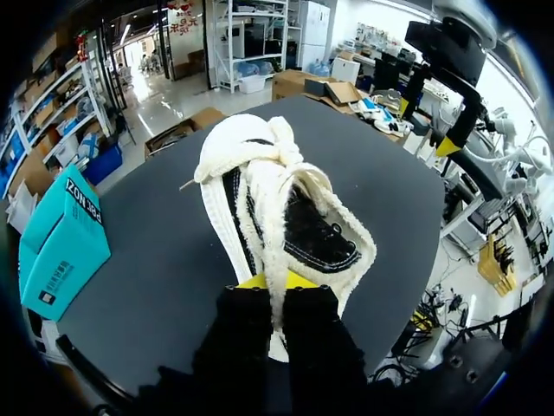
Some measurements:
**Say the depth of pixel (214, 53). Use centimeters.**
Approx. 219.5 cm.

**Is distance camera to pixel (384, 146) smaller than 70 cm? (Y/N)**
Y.

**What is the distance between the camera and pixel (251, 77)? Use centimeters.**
Approx. 248.7 cm.

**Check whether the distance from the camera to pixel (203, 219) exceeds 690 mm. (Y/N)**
N.

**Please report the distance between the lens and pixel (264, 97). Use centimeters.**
Approx. 243.3 cm.

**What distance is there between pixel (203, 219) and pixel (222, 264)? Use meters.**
Approx. 0.094 m.

